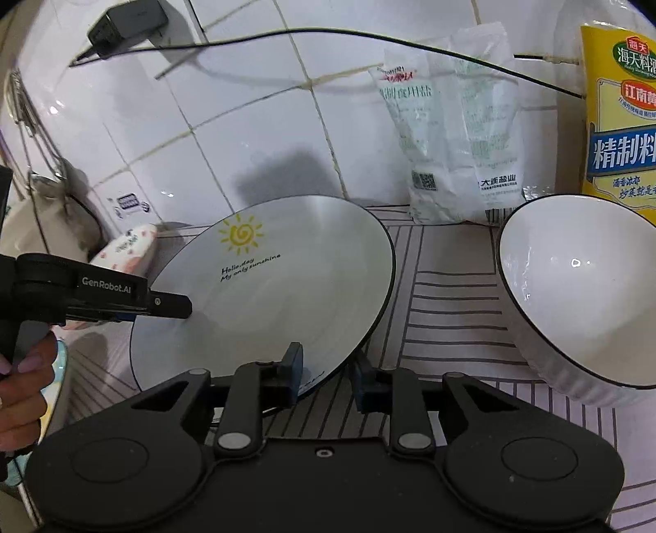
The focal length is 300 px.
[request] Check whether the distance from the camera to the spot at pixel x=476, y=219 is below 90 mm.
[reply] no
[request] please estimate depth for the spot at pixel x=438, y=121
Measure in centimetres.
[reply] 17.0 cm or so.
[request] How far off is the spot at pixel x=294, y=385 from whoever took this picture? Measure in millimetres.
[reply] The depth is 97 mm.
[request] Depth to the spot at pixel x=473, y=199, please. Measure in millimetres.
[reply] Roughly 189 mm.
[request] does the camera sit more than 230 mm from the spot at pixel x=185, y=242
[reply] yes
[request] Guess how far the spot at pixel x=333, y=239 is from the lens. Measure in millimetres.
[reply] Looks like 201 mm.
